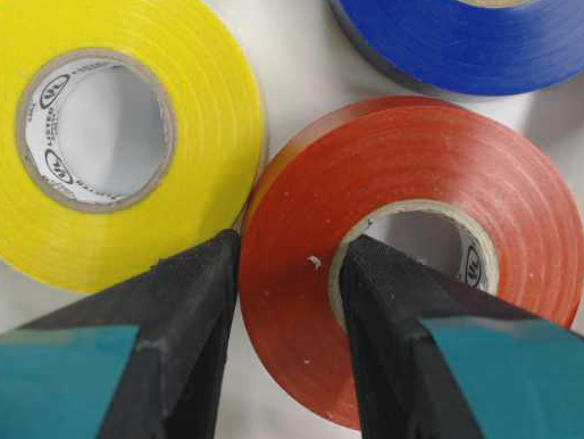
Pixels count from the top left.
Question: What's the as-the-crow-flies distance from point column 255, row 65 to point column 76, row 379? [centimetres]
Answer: 11.2

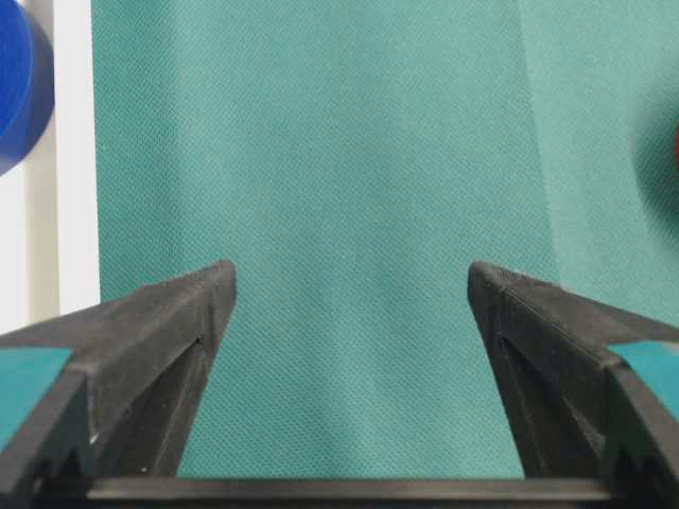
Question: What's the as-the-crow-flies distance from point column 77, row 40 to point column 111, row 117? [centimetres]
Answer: 4.3

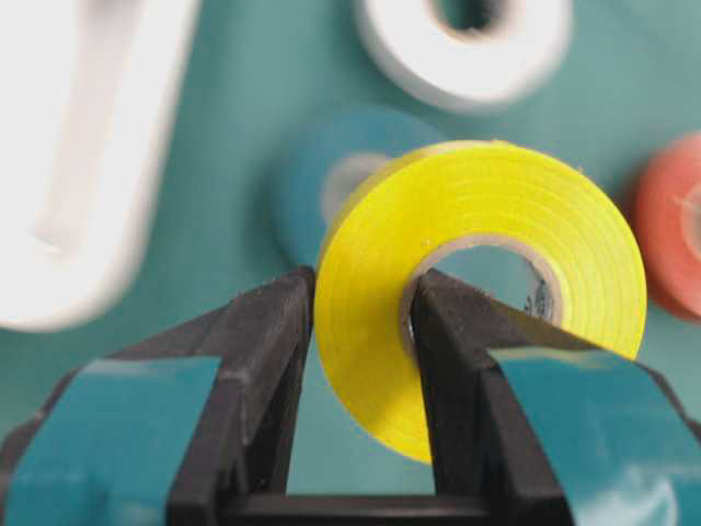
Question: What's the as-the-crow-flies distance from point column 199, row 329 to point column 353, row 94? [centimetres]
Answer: 19.1

